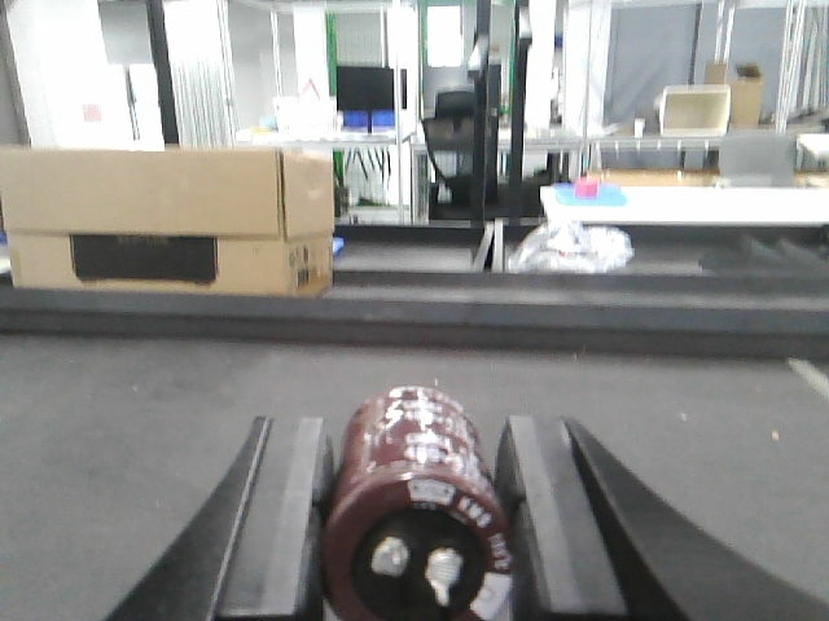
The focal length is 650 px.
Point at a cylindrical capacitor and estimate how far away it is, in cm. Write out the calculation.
Position in the image: (415, 492)
Opposite edges: (329, 503), (500, 503)
Size in the image = 500 − 329 = 171 px
Physical size ≈ 2.7 cm
Distance from the camera = focal length × physical size ÷ size in the image = 650 × 2.7 ÷ 171 = 10.3 cm
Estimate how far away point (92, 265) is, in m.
1.022
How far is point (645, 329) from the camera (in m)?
0.893
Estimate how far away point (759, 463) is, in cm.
65.6
